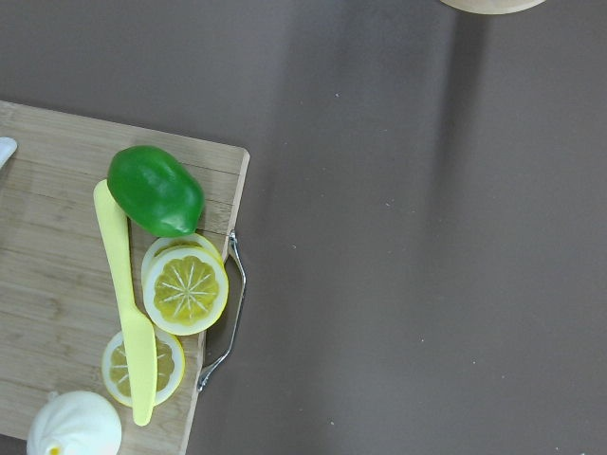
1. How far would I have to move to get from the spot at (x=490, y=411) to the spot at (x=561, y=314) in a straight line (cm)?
8.7cm
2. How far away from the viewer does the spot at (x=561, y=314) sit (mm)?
316mm
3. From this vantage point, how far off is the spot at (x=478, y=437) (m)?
0.312m
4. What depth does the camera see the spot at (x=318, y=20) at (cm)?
34.0cm
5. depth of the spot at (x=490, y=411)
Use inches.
12.3in
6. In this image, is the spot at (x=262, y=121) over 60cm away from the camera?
No
